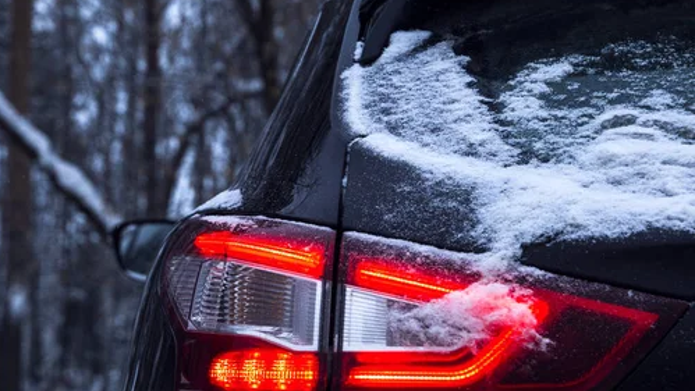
1. Which is closer to the camera if you compare the tail light lens @ (x=387, y=322) and the side mirror?
Going with the tail light lens.
2. If I'm looking through this camera, how far away is point (x=319, y=224)?
Approximately 205 cm.
3. When you look at this photo, can you tell me which of the two, point (x=485, y=267) or point (x=497, y=43), is positioned farther away from the camera that took it?
Point (x=497, y=43), by depth.
